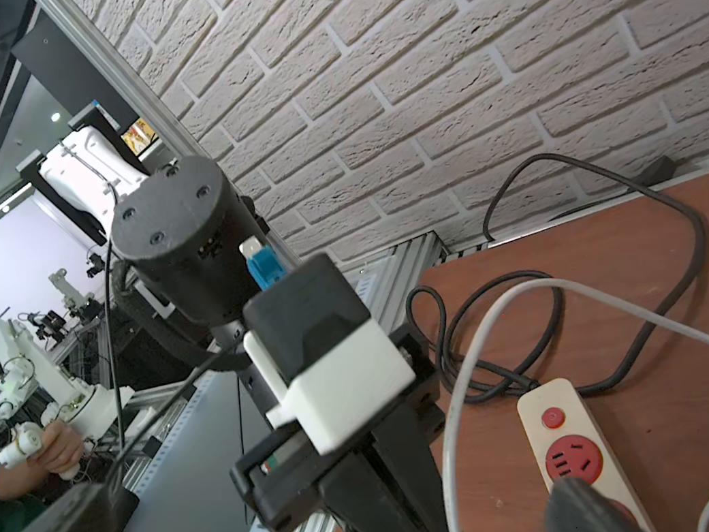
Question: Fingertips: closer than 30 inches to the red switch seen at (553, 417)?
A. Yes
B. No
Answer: A

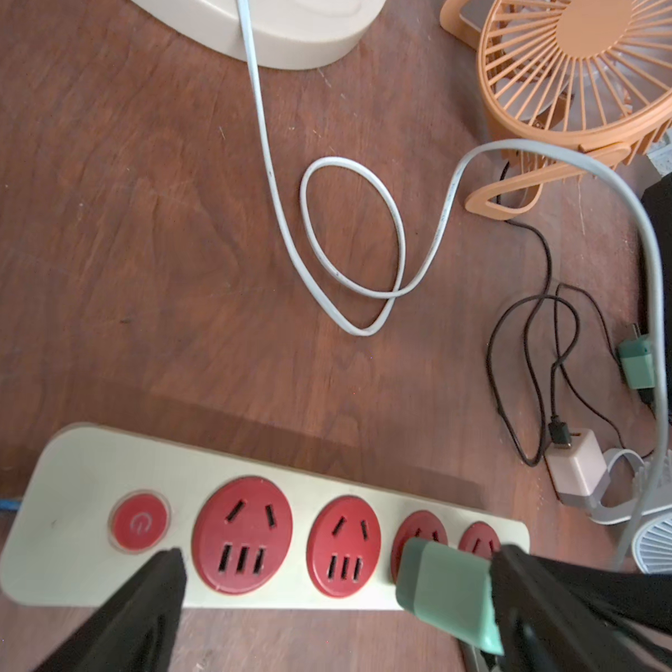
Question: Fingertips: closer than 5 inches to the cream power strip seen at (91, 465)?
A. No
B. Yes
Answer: B

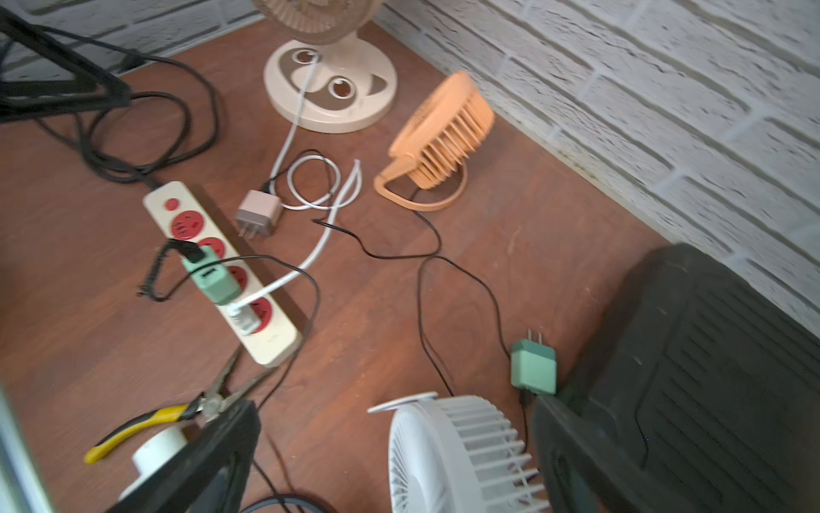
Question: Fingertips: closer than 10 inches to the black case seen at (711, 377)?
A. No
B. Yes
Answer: A

